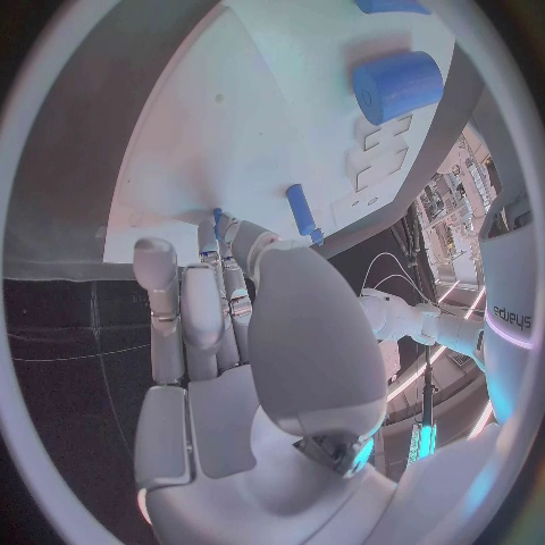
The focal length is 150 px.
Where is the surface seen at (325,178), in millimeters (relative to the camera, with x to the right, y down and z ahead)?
(67, -86, 156)

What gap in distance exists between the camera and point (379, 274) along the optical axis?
66.7 cm

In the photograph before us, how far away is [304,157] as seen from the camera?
0.394ft

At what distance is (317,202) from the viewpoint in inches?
7.80

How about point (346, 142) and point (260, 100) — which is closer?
point (260, 100)

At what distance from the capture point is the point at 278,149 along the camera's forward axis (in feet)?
0.346

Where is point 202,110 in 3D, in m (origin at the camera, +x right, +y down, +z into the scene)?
(-0.036, -0.072, 0.062)

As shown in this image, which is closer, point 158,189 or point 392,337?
point 158,189

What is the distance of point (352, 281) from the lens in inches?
28.88

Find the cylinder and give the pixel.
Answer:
[396, 85]

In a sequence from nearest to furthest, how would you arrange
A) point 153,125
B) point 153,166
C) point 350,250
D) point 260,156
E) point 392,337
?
point 153,125 < point 153,166 < point 260,156 < point 392,337 < point 350,250

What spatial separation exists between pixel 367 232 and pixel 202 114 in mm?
619

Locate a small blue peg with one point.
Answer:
[216,215]

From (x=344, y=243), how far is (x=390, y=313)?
295 mm

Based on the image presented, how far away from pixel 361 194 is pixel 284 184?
14.4cm

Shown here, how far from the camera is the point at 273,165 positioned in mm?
119

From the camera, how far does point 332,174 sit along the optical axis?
0.151 meters

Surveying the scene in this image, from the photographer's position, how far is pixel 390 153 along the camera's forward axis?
11.0cm

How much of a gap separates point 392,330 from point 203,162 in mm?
481
